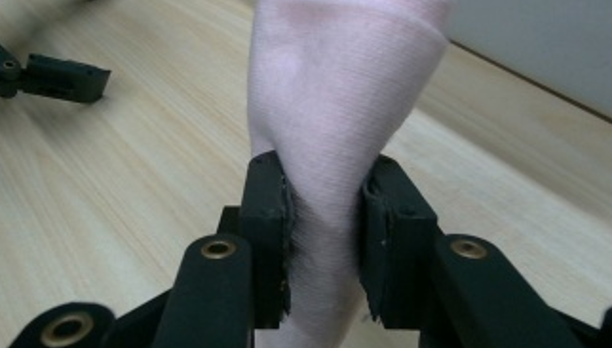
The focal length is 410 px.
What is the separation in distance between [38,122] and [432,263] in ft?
0.791

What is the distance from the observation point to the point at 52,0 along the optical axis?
28.1 centimetres

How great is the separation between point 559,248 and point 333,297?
116 millimetres

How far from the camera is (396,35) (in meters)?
0.074

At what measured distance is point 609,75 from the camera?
163 mm

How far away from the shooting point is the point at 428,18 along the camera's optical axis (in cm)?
7.6

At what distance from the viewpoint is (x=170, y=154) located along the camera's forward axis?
0.207 metres

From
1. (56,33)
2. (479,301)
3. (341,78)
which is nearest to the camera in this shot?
(479,301)

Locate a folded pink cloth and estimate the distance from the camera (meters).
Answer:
[339,103], 0.080 meters

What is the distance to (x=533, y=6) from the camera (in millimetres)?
161

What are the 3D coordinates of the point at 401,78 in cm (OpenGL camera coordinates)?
(1.8, 1.8, -7.8)

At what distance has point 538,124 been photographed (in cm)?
18.7

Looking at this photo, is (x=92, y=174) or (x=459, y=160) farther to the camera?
(x=92, y=174)

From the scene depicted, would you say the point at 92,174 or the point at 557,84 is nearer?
the point at 557,84

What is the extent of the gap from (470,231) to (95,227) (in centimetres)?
16.9

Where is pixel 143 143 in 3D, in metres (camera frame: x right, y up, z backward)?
(-0.086, 0.016, -0.213)

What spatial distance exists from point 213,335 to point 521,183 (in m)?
0.162

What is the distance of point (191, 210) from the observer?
192 millimetres
